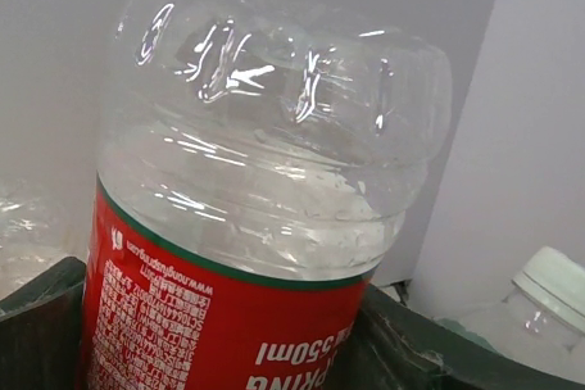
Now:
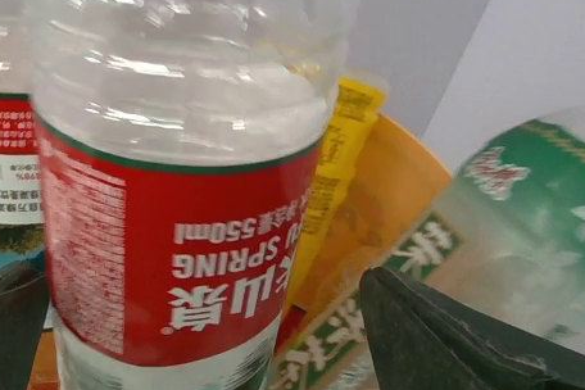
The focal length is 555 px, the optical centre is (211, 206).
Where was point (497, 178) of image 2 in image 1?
hidden
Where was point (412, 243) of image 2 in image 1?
out of view
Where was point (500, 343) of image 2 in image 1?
on the gripper
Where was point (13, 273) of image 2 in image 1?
on the gripper
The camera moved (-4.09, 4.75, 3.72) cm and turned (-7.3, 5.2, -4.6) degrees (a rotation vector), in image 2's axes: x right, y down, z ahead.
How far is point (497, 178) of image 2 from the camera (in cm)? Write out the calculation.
Match in image 1: hidden, so can't triangulate
Depth by eye ≈ 16.4 cm
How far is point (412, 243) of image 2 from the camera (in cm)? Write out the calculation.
Match in image 1: out of view, so can't triangulate
Depth by eye ≈ 18.1 cm
